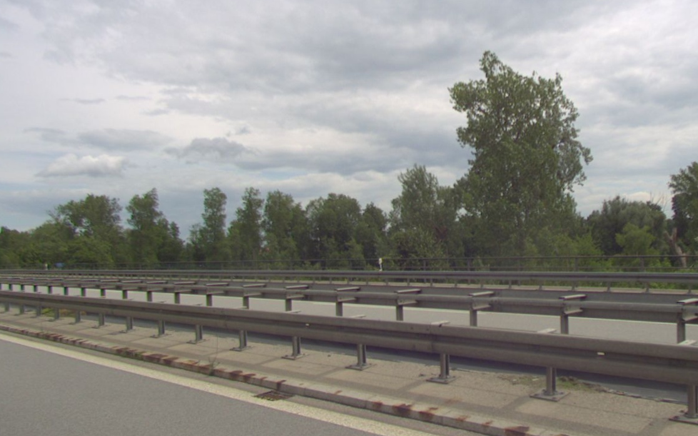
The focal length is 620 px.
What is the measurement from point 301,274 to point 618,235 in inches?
2235

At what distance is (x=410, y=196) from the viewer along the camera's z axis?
187 feet

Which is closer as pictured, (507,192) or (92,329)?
(92,329)

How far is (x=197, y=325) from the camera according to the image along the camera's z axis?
387 inches

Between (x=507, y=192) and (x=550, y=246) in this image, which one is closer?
(x=550, y=246)

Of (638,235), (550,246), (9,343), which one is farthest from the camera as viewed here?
(638,235)

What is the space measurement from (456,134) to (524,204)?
10111 millimetres

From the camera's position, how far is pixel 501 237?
47.1 m

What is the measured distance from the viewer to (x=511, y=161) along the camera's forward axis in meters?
47.1

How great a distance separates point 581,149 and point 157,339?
49273 millimetres

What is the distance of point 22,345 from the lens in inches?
495

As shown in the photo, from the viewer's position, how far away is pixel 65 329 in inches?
545

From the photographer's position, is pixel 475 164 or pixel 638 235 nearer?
pixel 475 164

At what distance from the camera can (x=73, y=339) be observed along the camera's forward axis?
41.1 ft

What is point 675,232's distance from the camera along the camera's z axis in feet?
169

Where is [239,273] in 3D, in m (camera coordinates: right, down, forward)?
(-6.01, 3.05, 36.31)

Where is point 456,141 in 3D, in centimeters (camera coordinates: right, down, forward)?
(1048, -714, 5972)

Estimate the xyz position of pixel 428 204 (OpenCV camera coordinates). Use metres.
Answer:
(7.43, -1.22, 56.64)

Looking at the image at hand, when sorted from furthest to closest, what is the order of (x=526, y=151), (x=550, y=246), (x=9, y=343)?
1. (x=526, y=151)
2. (x=550, y=246)
3. (x=9, y=343)

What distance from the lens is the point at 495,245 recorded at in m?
49.5

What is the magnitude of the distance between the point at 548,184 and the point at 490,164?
5.15m

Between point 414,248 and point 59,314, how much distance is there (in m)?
29.3

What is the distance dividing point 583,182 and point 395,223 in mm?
18314
